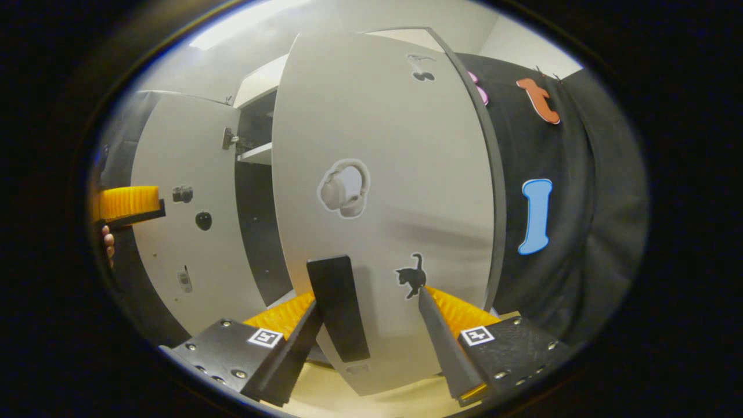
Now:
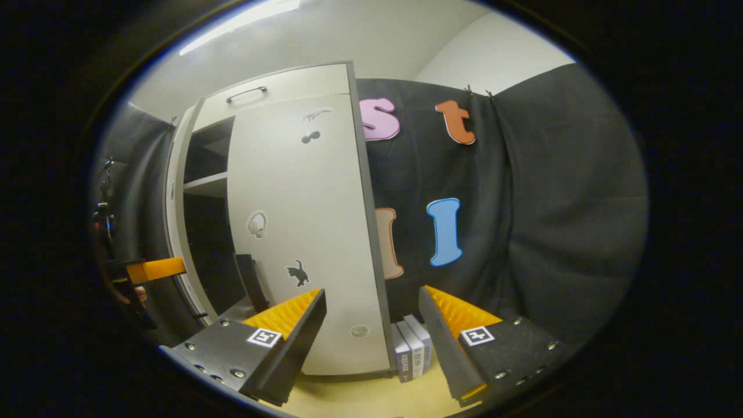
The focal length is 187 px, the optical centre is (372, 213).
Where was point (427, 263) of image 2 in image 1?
[515, 250]
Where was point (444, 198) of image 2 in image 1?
[539, 178]
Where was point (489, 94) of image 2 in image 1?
[556, 77]
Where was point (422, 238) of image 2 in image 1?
[514, 221]
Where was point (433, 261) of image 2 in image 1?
[521, 248]
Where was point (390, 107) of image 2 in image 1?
[473, 77]
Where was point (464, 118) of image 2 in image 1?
[545, 97]
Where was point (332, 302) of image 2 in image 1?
hidden
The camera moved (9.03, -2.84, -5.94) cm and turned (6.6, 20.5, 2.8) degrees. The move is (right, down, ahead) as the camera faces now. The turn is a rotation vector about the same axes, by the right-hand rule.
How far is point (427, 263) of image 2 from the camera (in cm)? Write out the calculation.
Same point in image 1: (515, 250)
Lens distortion: too large to triangulate
Depth ~ 71.6 cm
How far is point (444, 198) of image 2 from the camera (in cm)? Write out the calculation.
Same point in image 1: (539, 178)
Lens distortion: too large to triangulate
Depth ~ 69.4 cm
